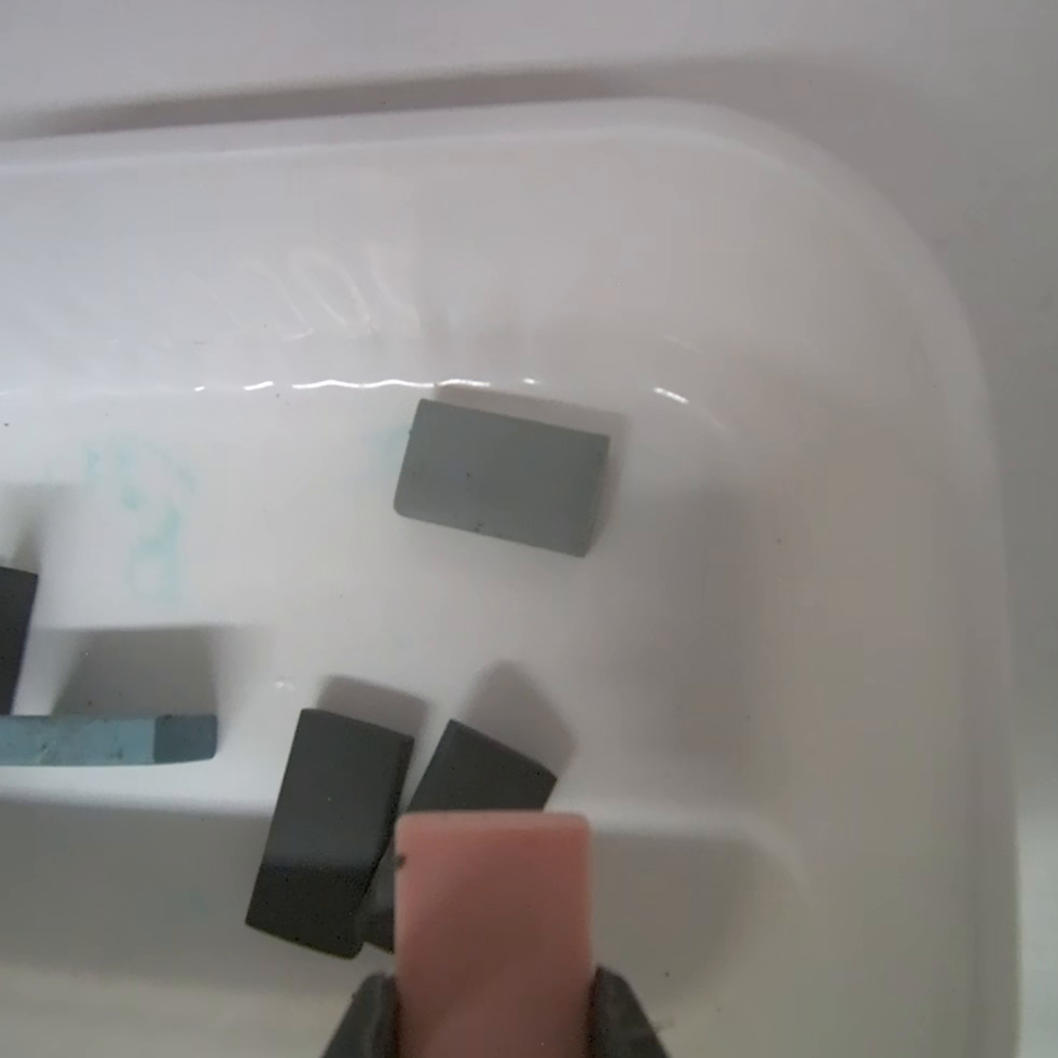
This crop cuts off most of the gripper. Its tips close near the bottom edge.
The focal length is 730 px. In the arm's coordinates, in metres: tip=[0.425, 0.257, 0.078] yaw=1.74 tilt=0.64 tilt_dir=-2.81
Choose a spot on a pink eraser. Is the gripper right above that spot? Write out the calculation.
Pink eraser: pixel (491, 910)
Spot straight below the gripper: (490, 1014)
Offset right in the picture ≈ 0.001 m
Offset up in the picture ≈ 0.014 m
Picture right, in the arm's axes = (cos(yaw), sin(yaw)) = (cos(1.74), sin(1.74)) = (-0.168, 0.986)
Picture up, in the arm's axes = (-sin(yaw), cos(yaw)) = (-0.986, -0.168)
Move = offset right × picture right + offset up × picture up = 0.001 × (-0.168, 0.986) + 0.014 × (-0.986, -0.168) = (-0.014, -0.001) m
New position = tip + move = (0.425, 0.257) + (-0.014, -0.001) = (0.411, 0.256) m
Length of the move = √((-0.014)² + (-0.001)²) = 0.014 m
Lined up (within 0.02 m)? 0.014 < 0.02, so yes
